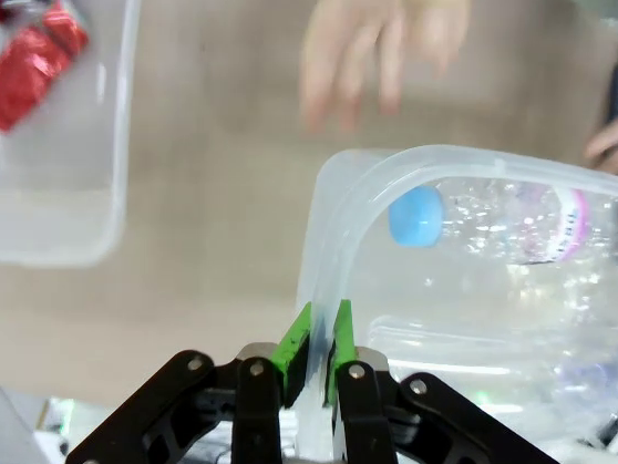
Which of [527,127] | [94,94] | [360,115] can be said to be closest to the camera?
[94,94]

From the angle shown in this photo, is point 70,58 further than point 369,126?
No

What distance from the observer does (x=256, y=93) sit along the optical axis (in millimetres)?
353

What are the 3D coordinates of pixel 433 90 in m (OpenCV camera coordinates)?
(0.129, -0.146, 0.384)

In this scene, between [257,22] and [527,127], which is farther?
[527,127]

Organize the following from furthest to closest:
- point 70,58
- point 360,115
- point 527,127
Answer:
point 527,127 → point 360,115 → point 70,58

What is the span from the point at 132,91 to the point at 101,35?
0.063m

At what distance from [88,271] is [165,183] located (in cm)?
13.3

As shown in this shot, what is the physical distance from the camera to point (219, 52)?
1.089 ft

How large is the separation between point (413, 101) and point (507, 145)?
137mm

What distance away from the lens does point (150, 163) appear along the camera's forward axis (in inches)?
14.03

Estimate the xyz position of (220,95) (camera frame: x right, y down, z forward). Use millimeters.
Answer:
(-80, -125, 347)

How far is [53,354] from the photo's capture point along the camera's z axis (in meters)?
0.410

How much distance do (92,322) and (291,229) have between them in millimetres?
253

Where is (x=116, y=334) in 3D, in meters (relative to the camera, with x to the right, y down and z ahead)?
(-0.221, 0.119, 0.416)

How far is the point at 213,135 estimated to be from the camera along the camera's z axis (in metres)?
0.360

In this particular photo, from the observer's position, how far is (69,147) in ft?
1.090

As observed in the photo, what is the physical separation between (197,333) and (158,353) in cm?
5.7

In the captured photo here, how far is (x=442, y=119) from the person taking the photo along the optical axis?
398 mm

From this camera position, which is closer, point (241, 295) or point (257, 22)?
point (257, 22)

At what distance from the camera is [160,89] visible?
33.3cm

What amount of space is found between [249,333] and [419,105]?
31.2 cm

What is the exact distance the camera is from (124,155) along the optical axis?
34.8 cm
